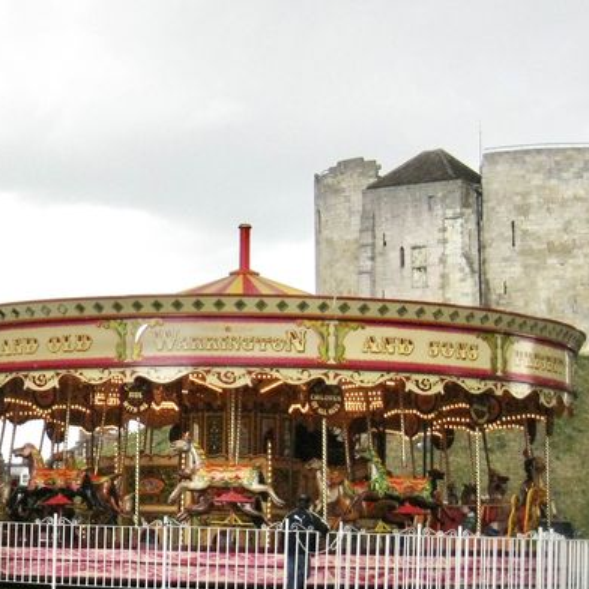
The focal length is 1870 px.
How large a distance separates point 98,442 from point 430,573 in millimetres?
9038

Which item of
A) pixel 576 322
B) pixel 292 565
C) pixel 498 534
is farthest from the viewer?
pixel 576 322

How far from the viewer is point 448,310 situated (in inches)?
804

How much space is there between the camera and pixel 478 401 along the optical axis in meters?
22.8

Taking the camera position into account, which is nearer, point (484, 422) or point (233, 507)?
point (233, 507)

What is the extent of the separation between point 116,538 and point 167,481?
2844 mm

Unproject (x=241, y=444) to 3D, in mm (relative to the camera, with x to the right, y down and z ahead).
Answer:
(-650, 1823, 22778)

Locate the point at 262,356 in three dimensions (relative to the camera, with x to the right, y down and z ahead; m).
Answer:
(-0.34, 0.66, 19.92)

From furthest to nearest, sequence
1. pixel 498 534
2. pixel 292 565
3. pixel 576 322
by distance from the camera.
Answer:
pixel 576 322
pixel 498 534
pixel 292 565

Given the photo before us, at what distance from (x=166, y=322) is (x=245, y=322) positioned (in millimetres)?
860

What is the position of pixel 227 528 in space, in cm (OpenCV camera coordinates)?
(-69, 240, 1918)

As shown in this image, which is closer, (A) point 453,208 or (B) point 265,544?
(B) point 265,544

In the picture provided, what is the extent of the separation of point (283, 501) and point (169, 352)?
298cm

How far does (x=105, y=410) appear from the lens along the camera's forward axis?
24956 millimetres

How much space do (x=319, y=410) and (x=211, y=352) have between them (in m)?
1.50

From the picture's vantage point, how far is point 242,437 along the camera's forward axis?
74.8ft

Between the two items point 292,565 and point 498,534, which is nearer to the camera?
point 292,565

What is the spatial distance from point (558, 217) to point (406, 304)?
57.9 metres

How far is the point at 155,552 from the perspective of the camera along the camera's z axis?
19232 mm

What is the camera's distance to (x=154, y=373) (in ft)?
65.5

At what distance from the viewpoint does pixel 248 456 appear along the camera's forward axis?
21922mm

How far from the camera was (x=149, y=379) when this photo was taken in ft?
66.1

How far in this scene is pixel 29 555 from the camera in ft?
64.7
